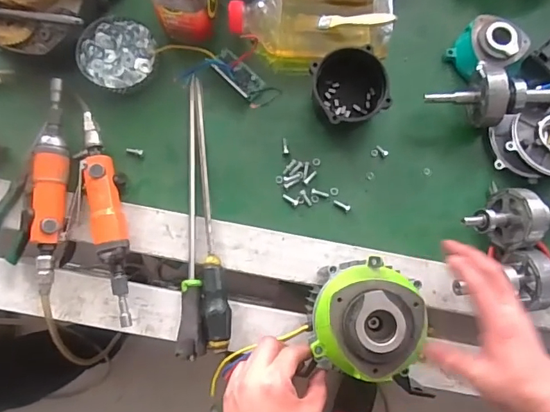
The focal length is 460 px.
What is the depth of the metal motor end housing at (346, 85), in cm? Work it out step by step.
Opposite edges: (312, 86), (389, 86)
Physical size across the view ≈ 10.1 cm
Apparent size = 389 − 312 = 77 px
Depth = focal length × physical size ÷ apparent size = 460 × 10.1 ÷ 77 = 60.3 cm
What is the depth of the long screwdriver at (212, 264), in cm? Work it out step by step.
Opposite edges: (200, 82), (212, 349)
Physical size across the view ≈ 34.5 cm
Apparent size = √((212 − 200)² + (349 − 82)²) = 267 px
Depth = focal length × physical size ÷ apparent size = 460 × 34.5 ÷ 267 = 59.4 cm
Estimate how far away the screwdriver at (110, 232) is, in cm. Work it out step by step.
Opposite edges: (89, 112), (125, 328)
Physical size across the view ≈ 27.9 cm
Apparent size = √((125 − 89)² + (328 − 112)²) = 219 px
Depth = focal length × physical size ÷ apparent size = 460 × 27.9 ÷ 219 = 58.6 cm
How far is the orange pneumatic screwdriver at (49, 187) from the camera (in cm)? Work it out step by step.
Opposite edges: (52, 78), (46, 296)
Physical size across the view ≈ 28.0 cm
Apparent size = √((52 − 46)² + (296 − 78)²) = 218 px
Depth = focal length × physical size ÷ apparent size = 460 × 28.0 ÷ 218 = 59.1 cm
